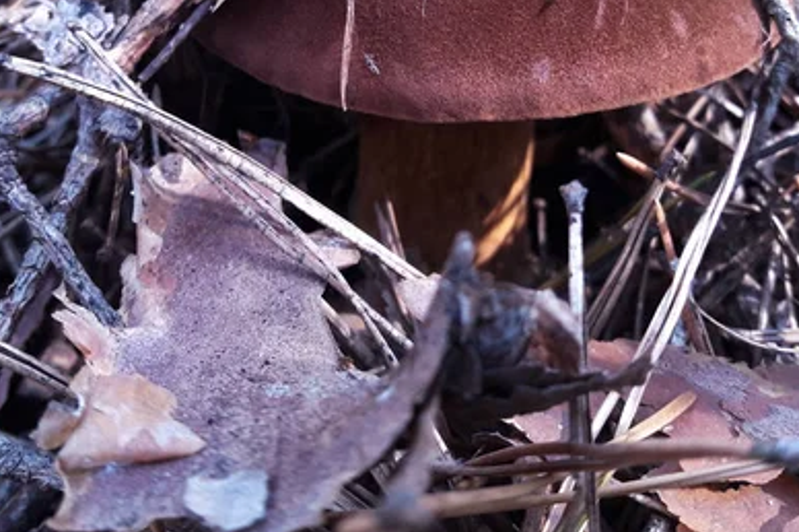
Query: Edge to edge, how wide is the mushroom stem? [m]
Result: 0.023m
Query: Which one is more distant from the lens: the mushroom or the mushroom stem?
(A) the mushroom stem
(B) the mushroom
Result: (A) the mushroom stem
Query: If you stretched a string from the mushroom stem near (449,186) straight to the mushroom near (499,36), how long would it be?
(A) 0.025m
(B) 0.169m
(C) 0.048m
(D) 0.090m
Result: (C) 0.048m
